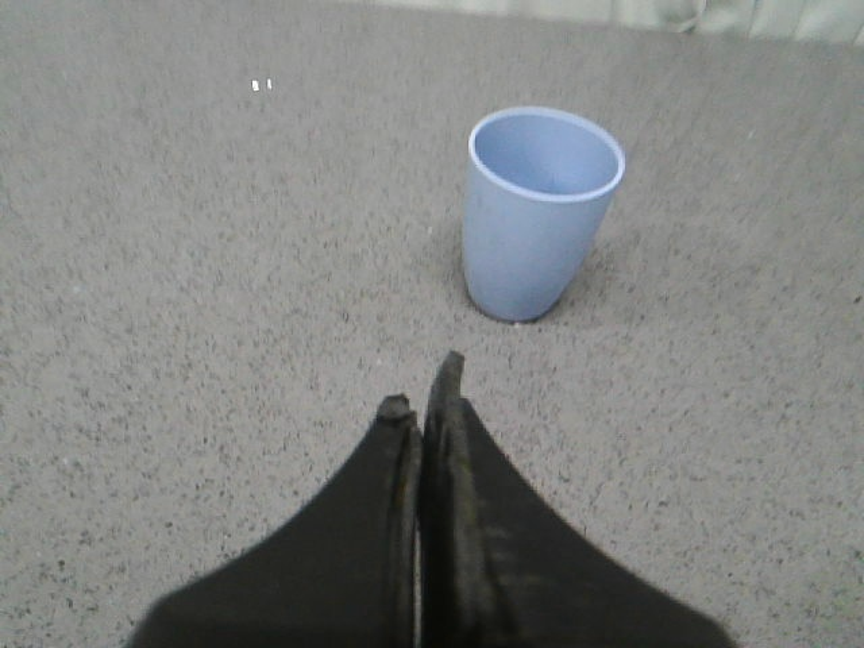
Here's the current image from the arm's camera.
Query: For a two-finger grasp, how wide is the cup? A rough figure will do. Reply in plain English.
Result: The cup: about 0.07 m.
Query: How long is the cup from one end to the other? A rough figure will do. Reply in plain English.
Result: I'd guess 0.12 m.
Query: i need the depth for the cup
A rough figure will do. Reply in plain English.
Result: Looks like 0.38 m.
